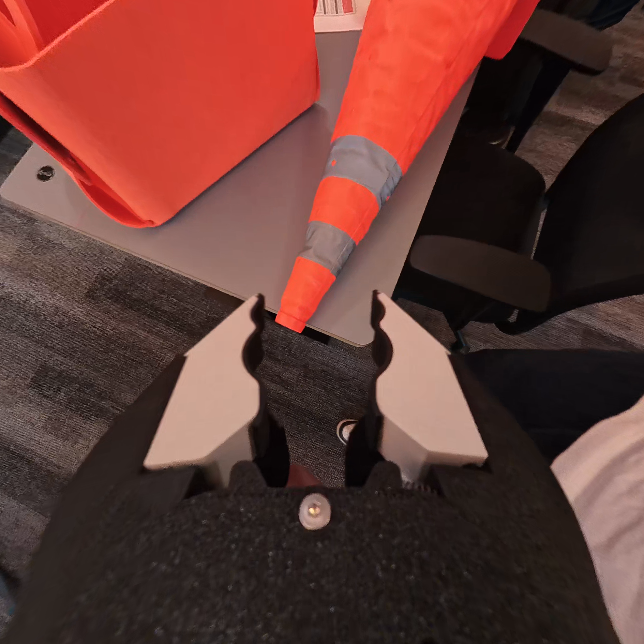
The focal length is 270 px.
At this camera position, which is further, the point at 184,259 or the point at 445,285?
the point at 445,285

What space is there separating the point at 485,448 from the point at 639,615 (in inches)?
7.31

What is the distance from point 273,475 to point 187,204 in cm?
52.9

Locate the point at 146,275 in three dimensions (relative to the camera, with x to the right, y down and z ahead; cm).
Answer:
(-77.8, -20.4, 121.2)

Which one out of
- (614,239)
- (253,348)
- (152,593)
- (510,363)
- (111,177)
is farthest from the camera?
(614,239)

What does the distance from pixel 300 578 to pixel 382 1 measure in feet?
1.948

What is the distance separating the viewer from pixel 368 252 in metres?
0.483

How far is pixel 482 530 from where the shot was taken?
0.048m

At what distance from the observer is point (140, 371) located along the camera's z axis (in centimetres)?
112.4

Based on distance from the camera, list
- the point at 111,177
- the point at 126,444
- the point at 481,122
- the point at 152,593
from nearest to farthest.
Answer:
the point at 152,593
the point at 126,444
the point at 111,177
the point at 481,122

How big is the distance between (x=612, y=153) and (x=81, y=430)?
178.8cm

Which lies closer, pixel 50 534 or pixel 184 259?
pixel 50 534

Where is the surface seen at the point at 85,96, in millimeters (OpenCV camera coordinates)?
(-240, -229, 277)

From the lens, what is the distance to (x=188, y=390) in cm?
7.8

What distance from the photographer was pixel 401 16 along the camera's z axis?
0.361 metres

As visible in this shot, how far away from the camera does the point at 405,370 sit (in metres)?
0.086

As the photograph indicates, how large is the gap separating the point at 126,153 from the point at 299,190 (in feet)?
0.866

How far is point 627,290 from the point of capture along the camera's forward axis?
1.456 feet

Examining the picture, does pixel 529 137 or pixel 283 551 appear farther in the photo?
pixel 529 137

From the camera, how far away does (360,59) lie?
1.293 ft

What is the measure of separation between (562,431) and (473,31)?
52.5 cm

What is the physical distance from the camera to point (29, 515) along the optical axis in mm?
1016

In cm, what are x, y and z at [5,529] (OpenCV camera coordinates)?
(-115.8, 76.1, 100.7)
